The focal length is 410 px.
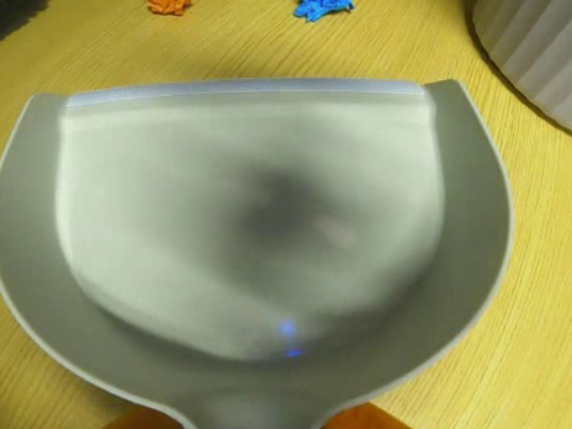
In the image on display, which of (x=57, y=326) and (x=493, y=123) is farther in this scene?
(x=493, y=123)

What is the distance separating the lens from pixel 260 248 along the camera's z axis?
0.532 feet

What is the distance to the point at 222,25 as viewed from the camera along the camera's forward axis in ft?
0.83

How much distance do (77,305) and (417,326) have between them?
13.1cm

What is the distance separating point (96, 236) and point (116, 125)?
59 millimetres

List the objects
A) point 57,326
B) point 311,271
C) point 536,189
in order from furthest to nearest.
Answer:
point 536,189, point 311,271, point 57,326

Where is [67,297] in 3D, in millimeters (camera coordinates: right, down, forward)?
(-86, 38, 135)

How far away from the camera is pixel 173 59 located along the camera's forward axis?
9.38 inches

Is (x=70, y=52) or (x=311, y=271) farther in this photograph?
(x=70, y=52)

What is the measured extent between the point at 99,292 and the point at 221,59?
0.18 meters

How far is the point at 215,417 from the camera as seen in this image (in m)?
0.10

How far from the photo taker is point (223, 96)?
0.17 meters

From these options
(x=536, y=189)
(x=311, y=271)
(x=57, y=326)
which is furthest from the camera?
(x=536, y=189)

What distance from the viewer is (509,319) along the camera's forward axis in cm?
18.9

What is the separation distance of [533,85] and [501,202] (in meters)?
0.17

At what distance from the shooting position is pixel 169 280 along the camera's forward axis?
0.15 metres

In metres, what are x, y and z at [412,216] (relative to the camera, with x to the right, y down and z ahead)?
(0.055, 0.001, 0.166)

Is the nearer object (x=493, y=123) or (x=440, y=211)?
(x=440, y=211)

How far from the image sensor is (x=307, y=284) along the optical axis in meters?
0.16

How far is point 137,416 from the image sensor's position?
103 millimetres

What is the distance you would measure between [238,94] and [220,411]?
0.473ft

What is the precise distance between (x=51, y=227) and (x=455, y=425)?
22.7 centimetres

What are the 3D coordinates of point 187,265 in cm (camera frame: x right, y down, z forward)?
(-4.0, 2.4, 15.7)
